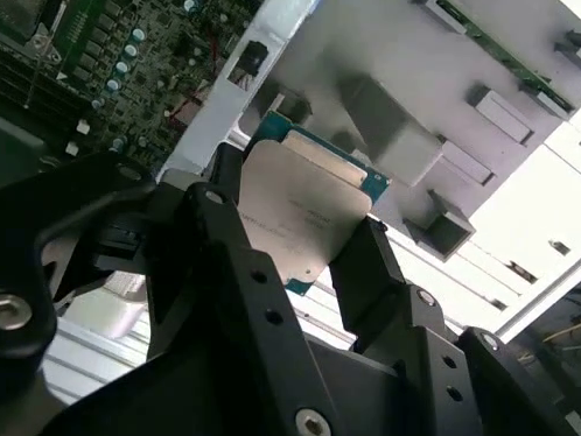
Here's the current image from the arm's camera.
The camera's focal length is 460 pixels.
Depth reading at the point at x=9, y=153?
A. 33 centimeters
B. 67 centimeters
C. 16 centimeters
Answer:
A
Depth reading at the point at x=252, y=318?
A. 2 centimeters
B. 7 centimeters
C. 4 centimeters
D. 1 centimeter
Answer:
B
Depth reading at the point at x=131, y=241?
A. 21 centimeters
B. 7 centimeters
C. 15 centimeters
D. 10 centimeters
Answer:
D
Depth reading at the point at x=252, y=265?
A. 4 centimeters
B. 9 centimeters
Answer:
B
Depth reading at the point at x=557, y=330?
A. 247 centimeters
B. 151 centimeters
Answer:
B
